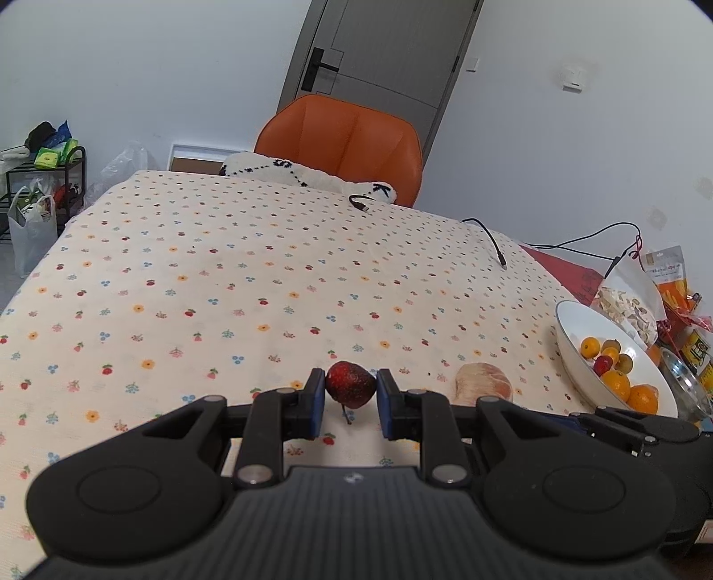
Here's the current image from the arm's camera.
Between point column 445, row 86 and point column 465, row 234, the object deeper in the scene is point column 445, row 86.
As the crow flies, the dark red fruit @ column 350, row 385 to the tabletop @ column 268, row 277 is 153 millimetres.
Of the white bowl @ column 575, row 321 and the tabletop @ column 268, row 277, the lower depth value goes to the tabletop.
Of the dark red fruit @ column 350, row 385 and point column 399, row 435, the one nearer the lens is point column 399, row 435.
